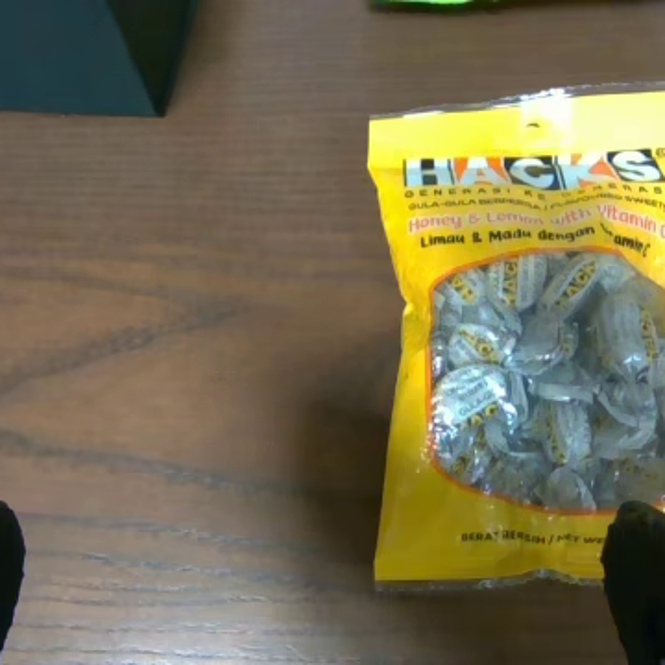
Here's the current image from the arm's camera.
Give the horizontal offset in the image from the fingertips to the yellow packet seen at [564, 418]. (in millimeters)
74 millimeters to the right
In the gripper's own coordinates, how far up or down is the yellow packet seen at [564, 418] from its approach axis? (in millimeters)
26 millimeters down
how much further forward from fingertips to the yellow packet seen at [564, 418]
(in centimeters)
7.8 centimeters
